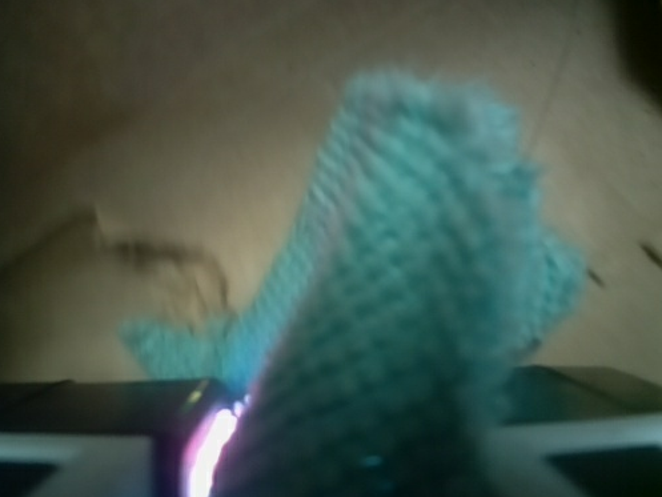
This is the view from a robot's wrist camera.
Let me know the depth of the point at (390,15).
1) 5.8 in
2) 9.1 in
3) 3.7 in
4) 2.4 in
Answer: 3
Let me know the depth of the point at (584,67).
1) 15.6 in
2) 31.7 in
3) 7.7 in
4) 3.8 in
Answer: 4
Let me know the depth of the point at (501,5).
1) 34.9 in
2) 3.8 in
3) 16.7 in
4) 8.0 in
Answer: 2
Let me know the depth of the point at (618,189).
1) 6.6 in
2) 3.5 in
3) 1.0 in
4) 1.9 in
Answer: 2
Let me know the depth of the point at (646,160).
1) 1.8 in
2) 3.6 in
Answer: 2
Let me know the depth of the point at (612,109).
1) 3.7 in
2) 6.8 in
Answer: 1
